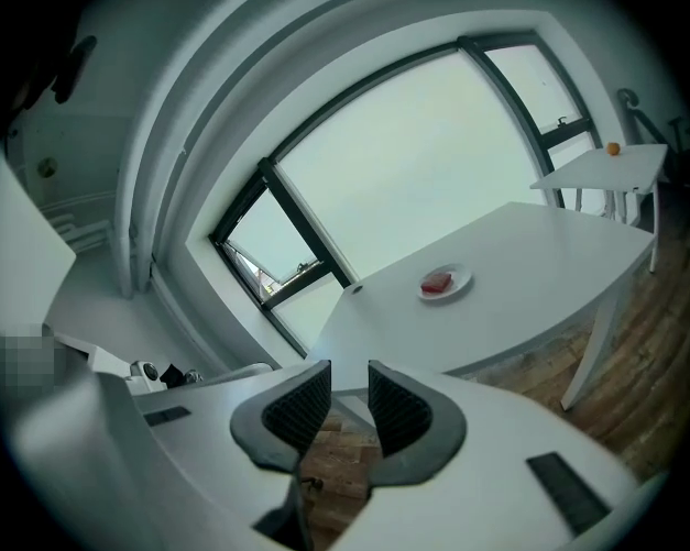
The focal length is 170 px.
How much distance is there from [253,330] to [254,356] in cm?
34.4

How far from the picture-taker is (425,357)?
235 millimetres

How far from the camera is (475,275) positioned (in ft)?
1.04

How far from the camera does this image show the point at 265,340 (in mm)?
1348

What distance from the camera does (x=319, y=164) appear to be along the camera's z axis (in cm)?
92.7

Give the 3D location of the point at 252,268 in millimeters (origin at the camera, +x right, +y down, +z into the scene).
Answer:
(-916, -67, 1526)

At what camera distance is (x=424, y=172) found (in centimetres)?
81.0

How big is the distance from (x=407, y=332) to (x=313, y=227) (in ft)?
2.93

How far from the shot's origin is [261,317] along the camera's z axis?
141.7 centimetres

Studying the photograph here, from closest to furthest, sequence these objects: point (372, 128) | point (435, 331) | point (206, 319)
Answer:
point (435, 331)
point (372, 128)
point (206, 319)

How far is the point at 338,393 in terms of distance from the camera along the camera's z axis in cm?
28.6

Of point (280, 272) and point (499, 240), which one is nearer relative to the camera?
point (499, 240)

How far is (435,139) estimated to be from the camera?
71.5 centimetres

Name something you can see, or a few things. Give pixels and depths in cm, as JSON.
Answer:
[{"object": "plate", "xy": [464, 282], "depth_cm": 31.2}]

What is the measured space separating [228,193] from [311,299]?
3.400 ft

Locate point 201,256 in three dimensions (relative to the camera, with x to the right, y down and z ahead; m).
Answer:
(-1.209, -0.162, 1.150)

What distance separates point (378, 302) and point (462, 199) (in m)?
0.86

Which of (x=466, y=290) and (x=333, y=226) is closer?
(x=466, y=290)
